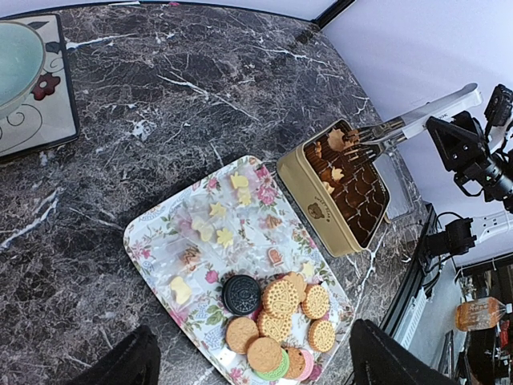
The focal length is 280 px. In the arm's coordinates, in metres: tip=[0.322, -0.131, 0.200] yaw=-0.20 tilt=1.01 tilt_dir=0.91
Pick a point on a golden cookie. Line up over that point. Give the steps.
Golden cookie: pixel (316, 304)
Going straight down, the gripper lands at: (143, 320)
Gap right in the image ≈ 0.221 m
Gap up in the image ≈ 0.021 m
Image right, in the arm's axes = (cos(yaw), sin(yaw)) = (cos(-0.20), sin(-0.20)) = (0.980, -0.199)
Image up, in the arm's axes = (-sin(yaw), cos(yaw)) = (0.199, 0.980)
Move = gap right × image right + gap up × image up = 0.221 × (0.980, -0.199) + 0.021 × (0.199, 0.980) = (0.221, -0.023) m
Target = tip + move = (0.322, -0.131) + (0.221, -0.023) = (0.543, -0.154) m
Length of the move = √(0.221² + (-0.023)²) = 0.222 m
Lined up to begin with (within 0.02 m)? 0.222 ≥ 0.02, so no
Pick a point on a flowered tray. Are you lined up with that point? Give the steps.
Flowered tray: pixel (166, 249)
Going straight down, the gripper lands at: (143, 320)
Gap right in the image ≈ 0.015 m
Gap up in the image ≈ 0.072 m
Image right, in the arm's axes = (cos(yaw), sin(yaw)) = (cos(-0.20), sin(-0.20)) = (0.980, -0.199)
Image up, in the arm's axes = (-sin(yaw), cos(yaw)) = (0.199, 0.980)
Move = gap right × image right + gap up × image up = 0.015 × (0.980, -0.199) + 0.072 × (0.199, 0.980) = (0.029, 0.068) m
Target = tip + move = (0.322, -0.131) + (0.029, 0.068) = (0.351, -0.063) m
Length of the move = √(0.029² + 0.068²) = 0.074 m
Lined up (within 0.02 m)? 0.074 ≥ 0.02, so no
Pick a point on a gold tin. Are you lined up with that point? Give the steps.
Gold tin: pixel (346, 224)
Going straight down, the gripper lands at: (143, 320)
Gap right in the image ≈ 0.247 m
Gap up in the image ≈ 0.127 m
Image right, in the arm's axes = (cos(yaw), sin(yaw)) = (cos(-0.20), sin(-0.20)) = (0.980, -0.199)
Image up, in the arm's axes = (-sin(yaw), cos(yaw)) = (0.199, 0.980)
Move = gap right × image right + gap up × image up = 0.247 × (0.980, -0.199) + 0.127 × (0.199, 0.980) = (0.267, 0.075) m
Target = tip + move = (0.322, -0.131) + (0.267, 0.075) = (0.589, -0.056) m
Length of the move = √(0.267² + 0.075²) = 0.277 m
Lined up (within 0.02 m)? 0.277 ≥ 0.02, so no
